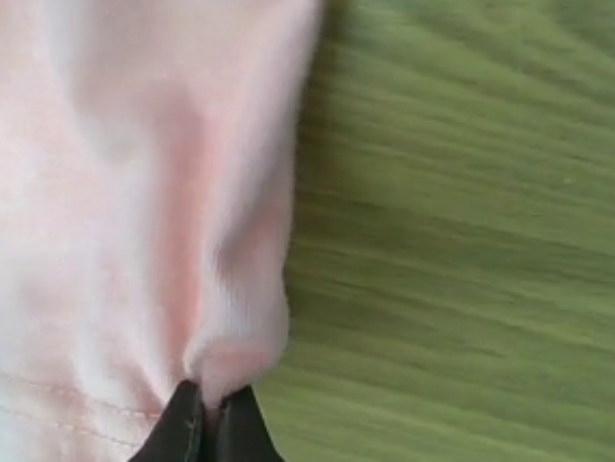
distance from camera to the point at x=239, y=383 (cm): 14.3
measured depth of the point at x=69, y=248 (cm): 16.7
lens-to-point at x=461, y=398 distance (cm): 18.2
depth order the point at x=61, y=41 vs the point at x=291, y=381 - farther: point at x=291, y=381
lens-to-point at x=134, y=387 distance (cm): 17.6
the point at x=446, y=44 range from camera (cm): 13.2
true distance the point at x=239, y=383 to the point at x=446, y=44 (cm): 6.4
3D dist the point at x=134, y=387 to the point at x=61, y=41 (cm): 7.5
